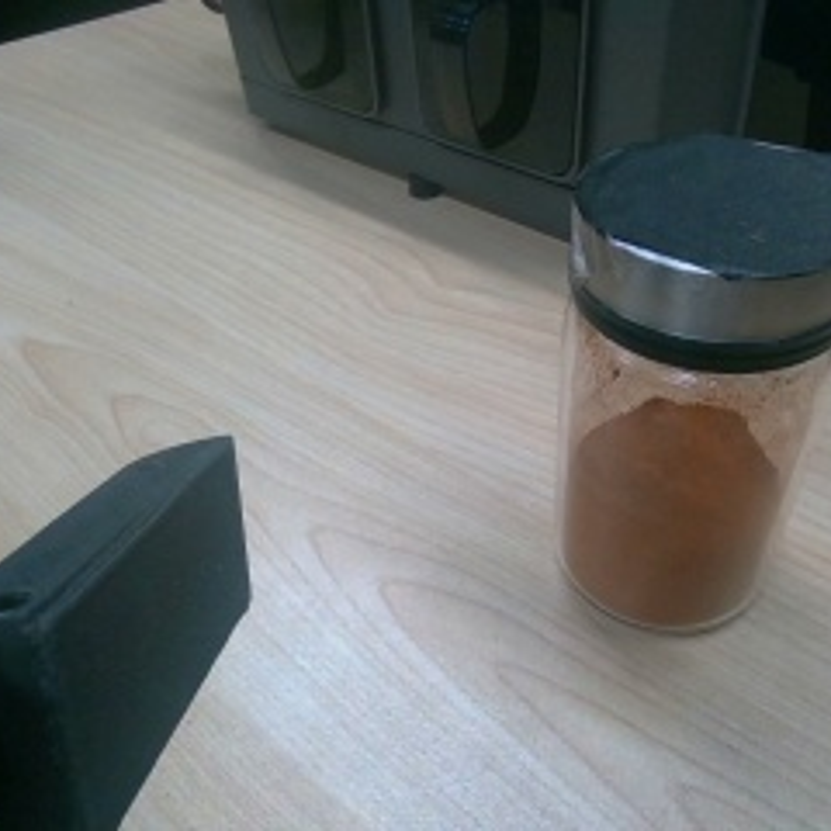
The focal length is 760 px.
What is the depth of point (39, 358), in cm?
28.6
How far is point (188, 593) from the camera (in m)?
0.08
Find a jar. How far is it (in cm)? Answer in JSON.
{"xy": [721, 223], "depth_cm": 13.0}
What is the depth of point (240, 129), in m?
0.45
